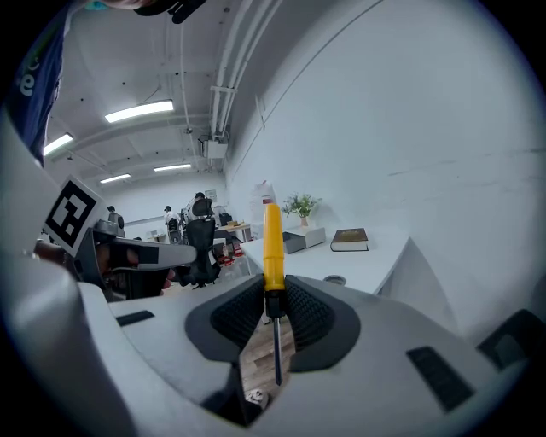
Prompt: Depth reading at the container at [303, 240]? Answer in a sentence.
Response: The container at [303, 240] sits 0.67 m from the camera.

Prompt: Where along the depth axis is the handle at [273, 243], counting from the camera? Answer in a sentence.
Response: The camera is separated from the handle at [273, 243] by 0.12 m.

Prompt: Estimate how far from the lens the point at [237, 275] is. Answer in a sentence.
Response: The distance from the camera to the point at [237, 275] is 1.40 m.

